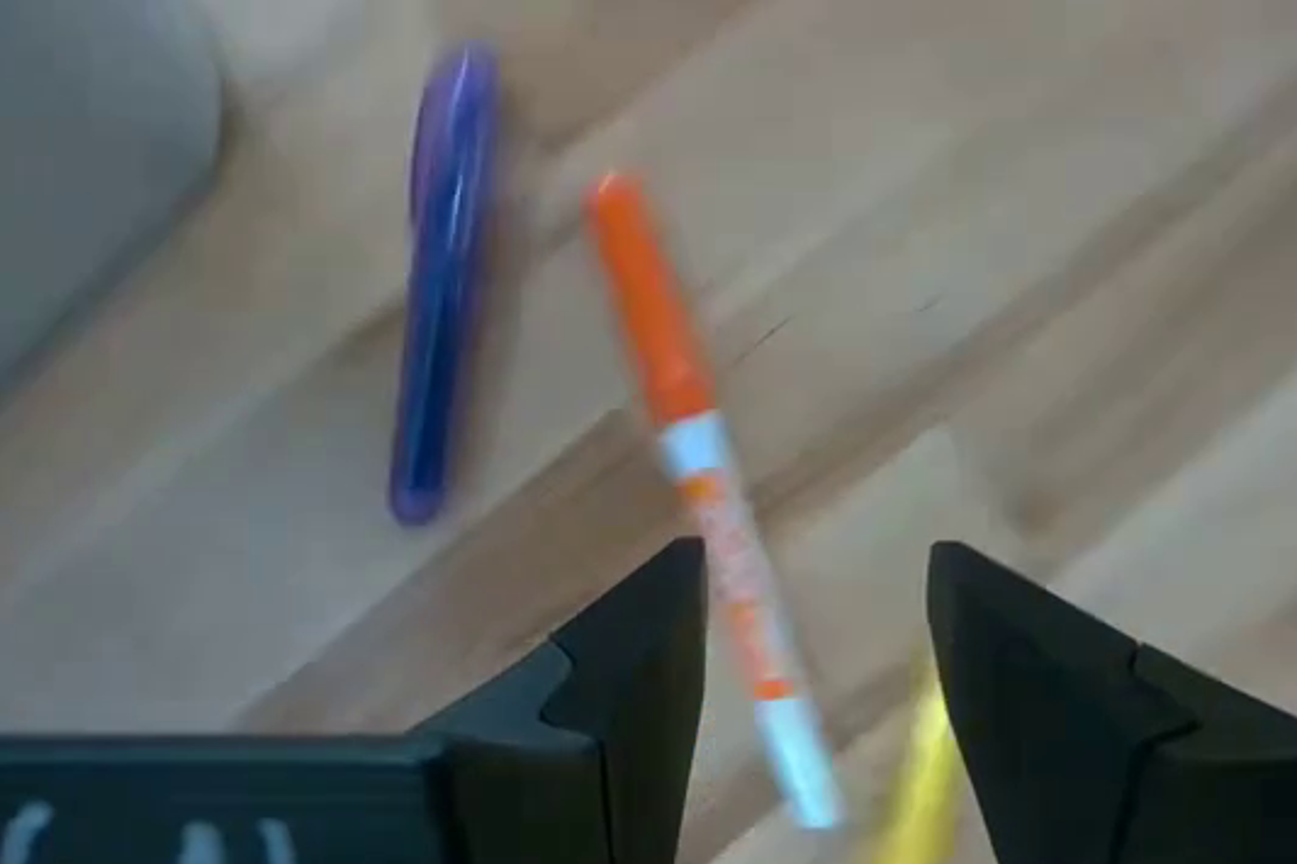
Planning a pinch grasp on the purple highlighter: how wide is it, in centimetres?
1.1 centimetres
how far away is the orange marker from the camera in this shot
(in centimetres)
15.3 centimetres
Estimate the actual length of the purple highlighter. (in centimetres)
8.8 centimetres
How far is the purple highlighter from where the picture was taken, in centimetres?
14.2 centimetres
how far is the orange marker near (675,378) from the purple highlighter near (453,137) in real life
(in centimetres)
5.9 centimetres
